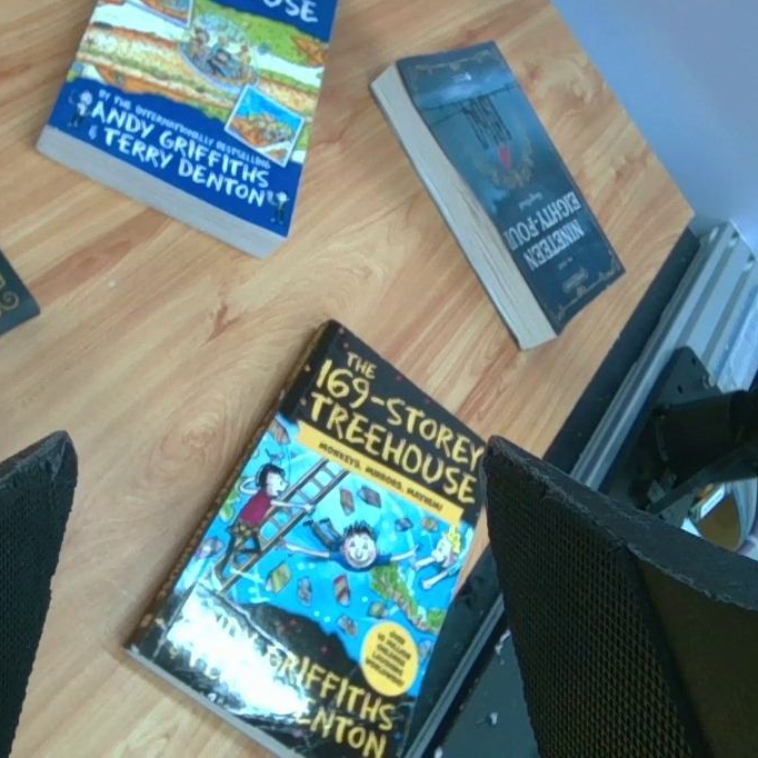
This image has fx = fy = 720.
Operator: Would nudging the blue cartoon-cover book seen at (292,622) leftward in the camera's view give it more room from the navy book seen at (450,89)?
Robot: Yes.
Operator: Scanning the photo from the right edge inward, does the blue cartoon-cover book seen at (292,622) show up earlier than the navy book seen at (450,89)?
Robot: No.
